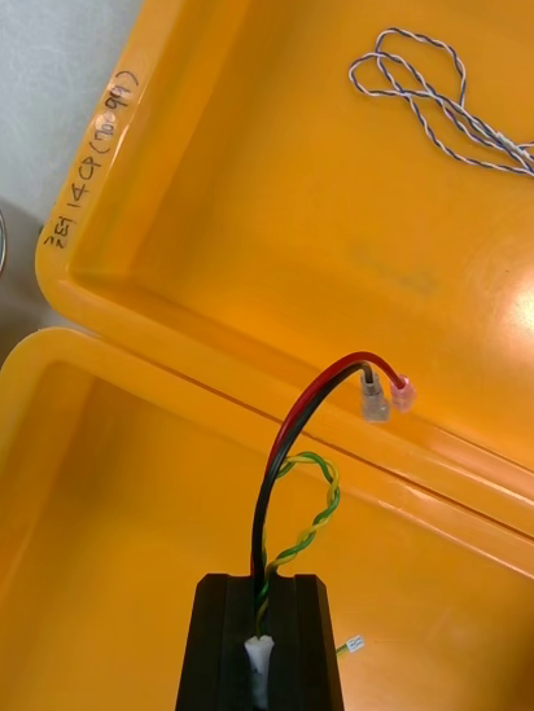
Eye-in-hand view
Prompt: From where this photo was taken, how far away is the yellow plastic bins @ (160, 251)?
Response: 27.0 cm.

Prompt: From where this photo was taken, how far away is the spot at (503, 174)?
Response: 25.8 cm.

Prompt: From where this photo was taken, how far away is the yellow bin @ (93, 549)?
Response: 29.1 cm.

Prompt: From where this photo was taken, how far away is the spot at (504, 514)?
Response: 21.4 cm.

